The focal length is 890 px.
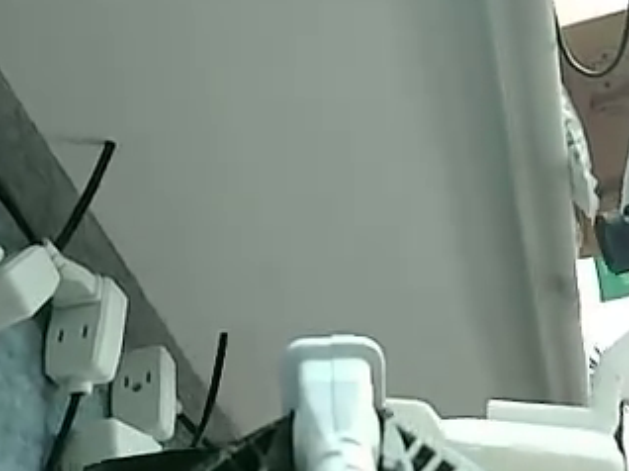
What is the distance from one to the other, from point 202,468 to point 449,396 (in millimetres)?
565

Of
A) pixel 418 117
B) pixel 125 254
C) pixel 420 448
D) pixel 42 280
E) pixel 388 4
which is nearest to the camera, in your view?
pixel 420 448

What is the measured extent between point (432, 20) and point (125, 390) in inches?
9.28

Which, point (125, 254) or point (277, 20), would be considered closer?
point (277, 20)

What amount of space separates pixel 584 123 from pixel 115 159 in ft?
0.916

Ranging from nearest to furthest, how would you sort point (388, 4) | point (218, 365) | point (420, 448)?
point (420, 448), point (388, 4), point (218, 365)

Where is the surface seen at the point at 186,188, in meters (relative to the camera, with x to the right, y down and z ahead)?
(-0.072, -0.026, 0.514)

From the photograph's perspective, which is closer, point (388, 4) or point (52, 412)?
point (52, 412)

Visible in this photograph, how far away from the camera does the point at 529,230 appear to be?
0.528m

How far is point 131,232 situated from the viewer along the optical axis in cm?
53.4

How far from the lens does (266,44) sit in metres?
0.457

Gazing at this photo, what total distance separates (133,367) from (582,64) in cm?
30.6

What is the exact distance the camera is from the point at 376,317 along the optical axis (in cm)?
59.6

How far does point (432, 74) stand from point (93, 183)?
7.50 inches

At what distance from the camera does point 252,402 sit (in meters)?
0.647

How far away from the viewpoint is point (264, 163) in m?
0.506

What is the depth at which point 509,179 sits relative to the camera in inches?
20.41

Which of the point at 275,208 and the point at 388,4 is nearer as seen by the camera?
the point at 388,4

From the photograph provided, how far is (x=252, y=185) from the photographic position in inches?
20.28

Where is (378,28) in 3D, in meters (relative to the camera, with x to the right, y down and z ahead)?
(0.032, -0.102, 0.453)

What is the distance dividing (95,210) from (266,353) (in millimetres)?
161

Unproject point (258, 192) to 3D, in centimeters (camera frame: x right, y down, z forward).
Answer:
(-3.2, -2.4, 52.0)

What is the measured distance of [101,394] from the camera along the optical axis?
42.5 cm
